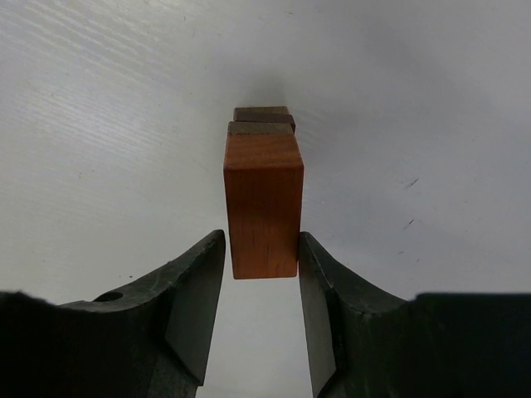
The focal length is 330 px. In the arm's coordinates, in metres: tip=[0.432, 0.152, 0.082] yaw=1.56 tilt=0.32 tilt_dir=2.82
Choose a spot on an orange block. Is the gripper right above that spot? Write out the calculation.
Orange block: pixel (263, 207)
Going straight down, the gripper lands at: (260, 238)
Error right in the picture ≈ 0.001 m
Error up in the picture ≈ 0.023 m
Picture right, in the arm's axes = (cos(yaw), sin(yaw)) = (cos(1.56), sin(1.56)) = (0.011, 1.000)
Picture up, in the arm's axes = (-sin(yaw), cos(yaw)) = (-1.000, 0.011)
Move = error right × picture right + error up × picture up = 0.001 × (0.011, 1.000) + 0.023 × (-1.000, 0.011) = (-0.023, 0.001) m
New position = tip + move = (0.432, 0.152) + (-0.023, 0.001) = (0.409, 0.153) m
Distance to move = √((-0.023)² + 0.001²) = 0.023 m
Lined up (within 0.02 m)? 0.023 ≥ 0.02, so no
